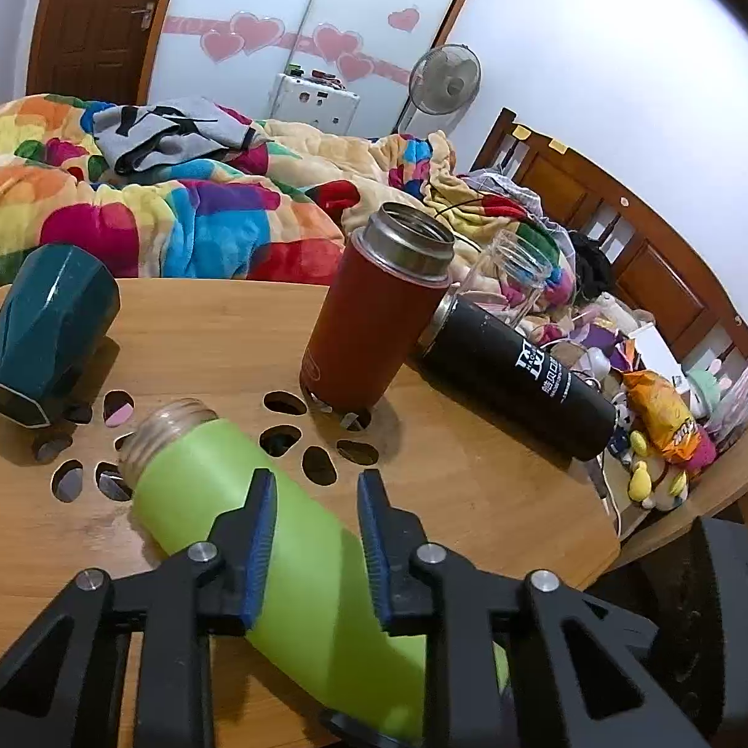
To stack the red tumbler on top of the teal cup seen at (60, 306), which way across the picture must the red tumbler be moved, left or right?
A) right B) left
B
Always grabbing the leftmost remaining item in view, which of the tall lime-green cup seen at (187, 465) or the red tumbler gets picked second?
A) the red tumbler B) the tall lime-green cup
A
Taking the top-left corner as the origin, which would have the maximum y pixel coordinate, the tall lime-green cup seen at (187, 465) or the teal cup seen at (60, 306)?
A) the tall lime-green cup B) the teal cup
A
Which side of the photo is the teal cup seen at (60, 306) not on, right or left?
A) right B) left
A
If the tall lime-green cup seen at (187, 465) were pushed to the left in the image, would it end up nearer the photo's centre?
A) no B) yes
A
